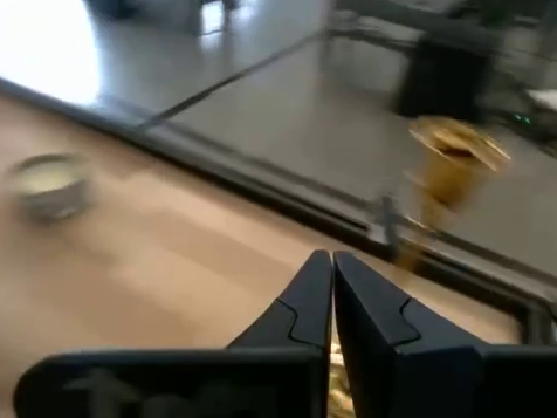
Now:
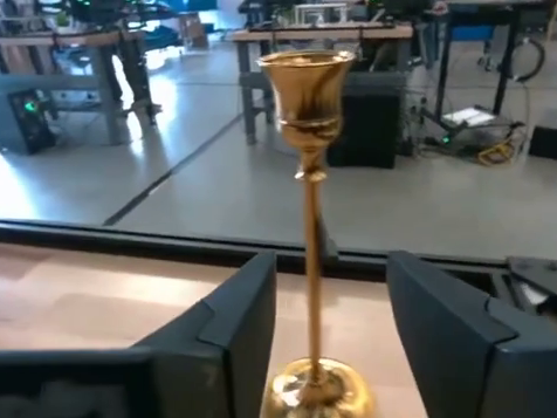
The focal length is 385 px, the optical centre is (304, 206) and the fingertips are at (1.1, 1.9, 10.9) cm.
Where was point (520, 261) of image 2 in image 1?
out of view
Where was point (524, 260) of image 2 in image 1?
out of view
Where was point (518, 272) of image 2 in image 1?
out of view
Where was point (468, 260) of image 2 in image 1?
[515, 288]
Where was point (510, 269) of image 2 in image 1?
[551, 311]
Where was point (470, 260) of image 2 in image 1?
[517, 288]
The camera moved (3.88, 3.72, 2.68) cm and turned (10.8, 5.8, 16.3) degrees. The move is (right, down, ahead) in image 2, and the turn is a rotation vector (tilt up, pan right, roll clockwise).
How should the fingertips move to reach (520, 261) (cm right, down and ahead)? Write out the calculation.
In image 1: out of view, so can't triangulate
Depth by eye ≈ 29.8 cm
Right of the camera ≈ 16.9 cm
Down from the camera ≈ 4.3 cm
Offset = (right, down, depth) − fingertips = (16.9, 4.3, 29.8) − (1.1, 1.9, 10.9) = (15.8, 2.4, 18.9) cm
Between the fingers? no
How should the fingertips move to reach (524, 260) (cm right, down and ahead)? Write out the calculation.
In image 1: out of view, so can't triangulate
Depth by eye ≈ 30.0 cm
Right of the camera ≈ 17.4 cm
Down from the camera ≈ 4.2 cm
Offset = (right, down, depth) − fingertips = (17.4, 4.2, 30.0) − (1.1, 1.9, 10.9) = (16.3, 2.3, 19.1) cm
Between the fingers? no
